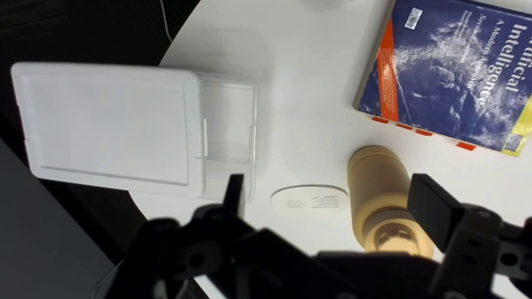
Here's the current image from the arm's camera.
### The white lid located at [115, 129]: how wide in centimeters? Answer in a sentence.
Width-wise, the white lid located at [115, 129] comes in at 19.9 cm.

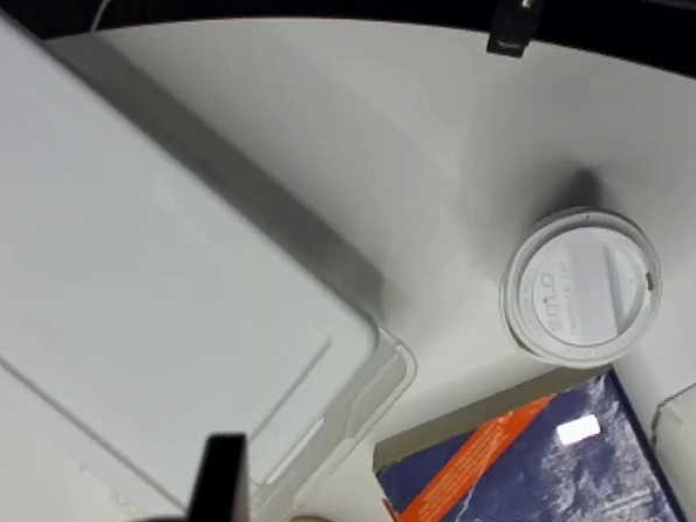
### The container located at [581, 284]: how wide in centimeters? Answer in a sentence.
Width-wise, the container located at [581, 284] comes in at 8.8 cm.

